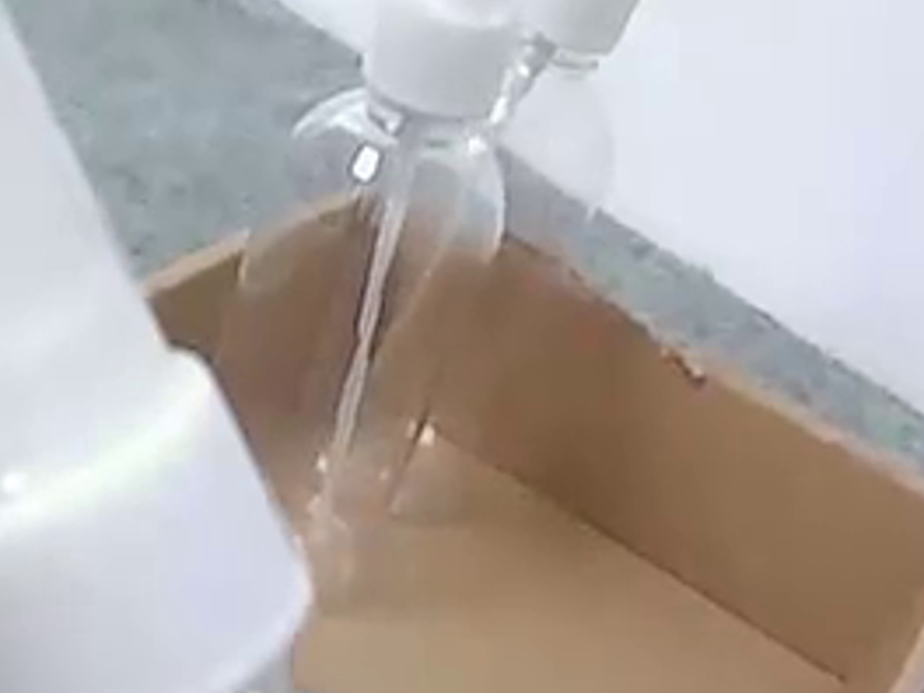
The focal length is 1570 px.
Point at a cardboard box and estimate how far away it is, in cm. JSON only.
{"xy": [652, 614], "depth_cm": 36.0}
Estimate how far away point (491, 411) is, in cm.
38.0
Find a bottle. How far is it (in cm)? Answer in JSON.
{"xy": [379, 243], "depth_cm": 29.2}
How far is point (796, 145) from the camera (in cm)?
46.8
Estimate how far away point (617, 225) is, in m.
0.509
